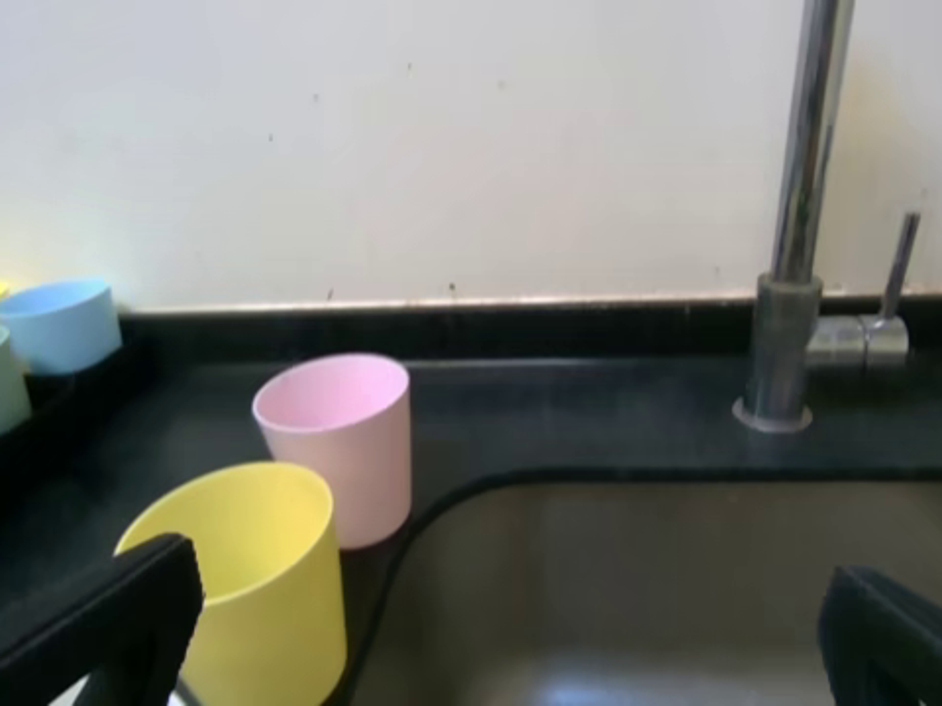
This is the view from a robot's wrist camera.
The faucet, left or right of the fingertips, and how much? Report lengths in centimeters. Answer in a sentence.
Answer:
I'd say 17.1 cm right.
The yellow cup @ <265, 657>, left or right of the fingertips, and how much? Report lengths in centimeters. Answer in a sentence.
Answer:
I'd say 8.6 cm left.
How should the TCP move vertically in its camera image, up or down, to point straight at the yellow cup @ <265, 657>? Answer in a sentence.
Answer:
Go down to aim at the yellow cup @ <265, 657>.
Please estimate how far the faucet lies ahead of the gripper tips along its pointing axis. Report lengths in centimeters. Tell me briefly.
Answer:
Around 28.4 cm to go.
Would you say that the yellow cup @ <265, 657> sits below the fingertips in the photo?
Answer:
Yes.
